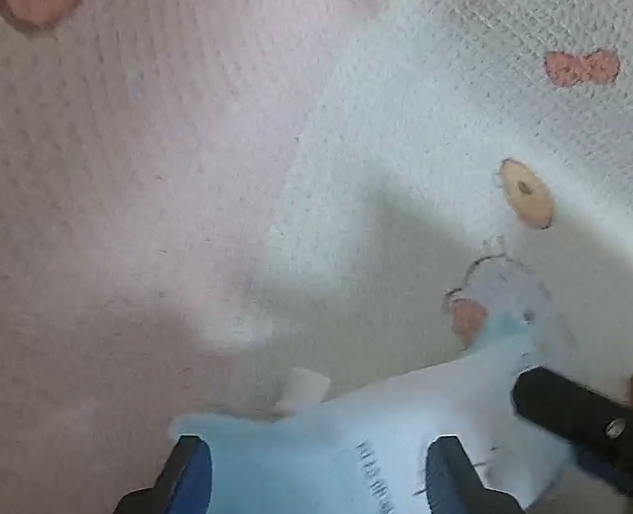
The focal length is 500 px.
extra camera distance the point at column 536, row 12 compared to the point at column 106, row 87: 14 cm
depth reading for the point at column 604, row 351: 30 cm
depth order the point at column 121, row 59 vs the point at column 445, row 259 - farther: The point at column 445, row 259
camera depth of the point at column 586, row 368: 28 cm
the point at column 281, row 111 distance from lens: 26 cm
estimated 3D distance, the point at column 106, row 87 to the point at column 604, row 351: 33 cm
